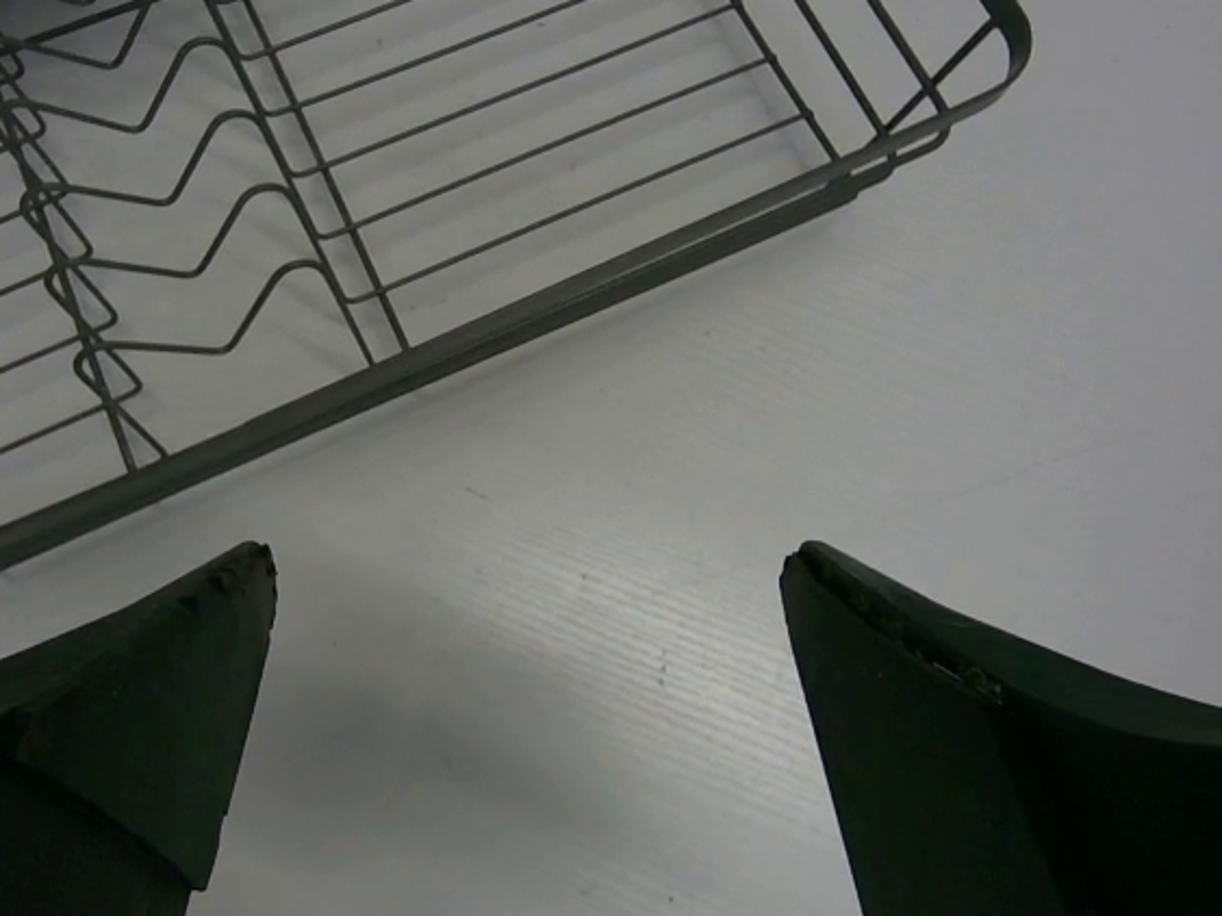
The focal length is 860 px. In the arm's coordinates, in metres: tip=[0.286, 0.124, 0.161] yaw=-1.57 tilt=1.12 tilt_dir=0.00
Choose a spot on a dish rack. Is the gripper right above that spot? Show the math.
Dish rack: pixel (207, 192)
Spot straight below the gripper: (531, 620)
Offset right in the image ≈ -0.134 m
Offset up in the image ≈ 0.176 m
Image right, in the arm's axes = (cos(yaw), sin(yaw)) = (cos(-1.57), sin(-1.57)) = (0.001, -1.000)
Image up, in the arm's axes = (-sin(yaw), cos(yaw)) = (1.000, 0.001)
Move = offset right × image right + offset up × image up = -0.134 × (0.001, -1.000) + 0.176 × (1.000, 0.001) = (0.176, 0.134) m
Goal = tip + move = (0.286, 0.124) + (0.176, 0.134) = (0.462, 0.258) m
Length of the move = √(0.176² + 0.134²) = 0.221 m
Lined up (within 0.02 m)? 0.221 ≥ 0.02, so no
